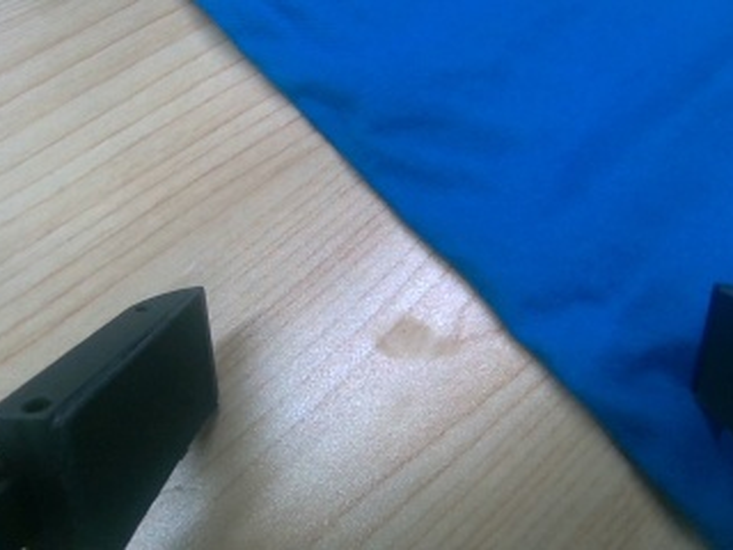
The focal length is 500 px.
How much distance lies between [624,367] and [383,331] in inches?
1.89

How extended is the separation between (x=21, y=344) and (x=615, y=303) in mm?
122

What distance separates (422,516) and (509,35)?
0.386ft

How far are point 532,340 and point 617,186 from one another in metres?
0.042

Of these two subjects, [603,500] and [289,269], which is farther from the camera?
[289,269]

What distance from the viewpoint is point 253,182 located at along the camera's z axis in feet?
0.392

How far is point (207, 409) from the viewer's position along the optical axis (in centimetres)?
9.4

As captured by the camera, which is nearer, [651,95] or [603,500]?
[603,500]

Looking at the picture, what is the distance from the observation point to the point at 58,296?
11.1cm

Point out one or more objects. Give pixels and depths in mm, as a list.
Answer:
- blue shirt [605, 138]: 114 mm

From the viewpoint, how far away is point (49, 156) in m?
0.126

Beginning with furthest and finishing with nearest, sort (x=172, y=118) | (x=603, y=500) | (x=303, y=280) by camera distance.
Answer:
(x=172, y=118) > (x=303, y=280) > (x=603, y=500)

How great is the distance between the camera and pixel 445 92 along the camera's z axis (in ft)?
0.402

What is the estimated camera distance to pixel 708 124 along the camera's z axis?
0.370 feet

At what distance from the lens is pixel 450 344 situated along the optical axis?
0.330 feet

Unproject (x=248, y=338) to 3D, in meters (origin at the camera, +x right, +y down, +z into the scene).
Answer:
(-0.024, 0.013, 0.104)

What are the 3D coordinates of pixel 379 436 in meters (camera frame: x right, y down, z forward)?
(0.003, 0.031, 0.095)

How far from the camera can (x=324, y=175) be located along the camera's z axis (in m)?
0.119
